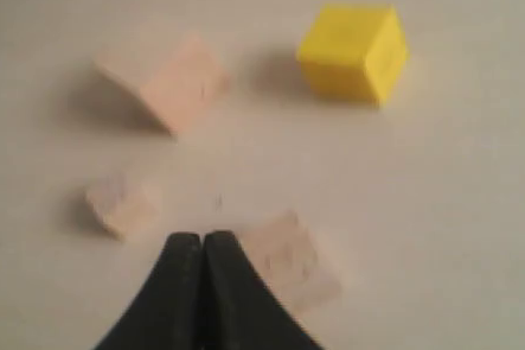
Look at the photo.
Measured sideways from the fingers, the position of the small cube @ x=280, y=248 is 2.3 inches to the right.
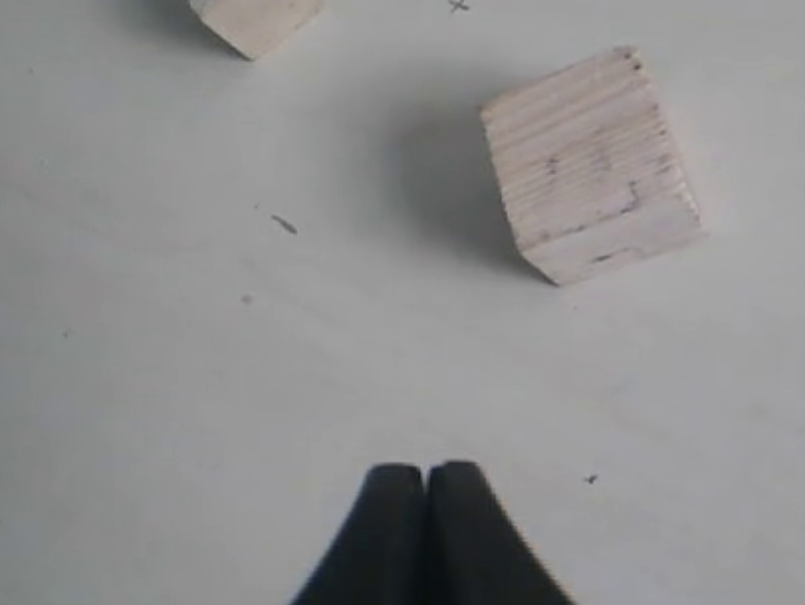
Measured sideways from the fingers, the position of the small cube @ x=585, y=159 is 2.0 inches to the right.
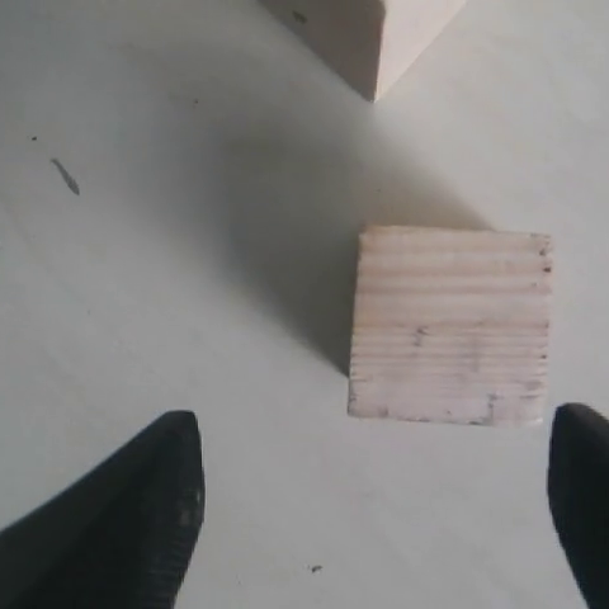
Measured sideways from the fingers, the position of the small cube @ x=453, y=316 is 0.8 inches to the right.
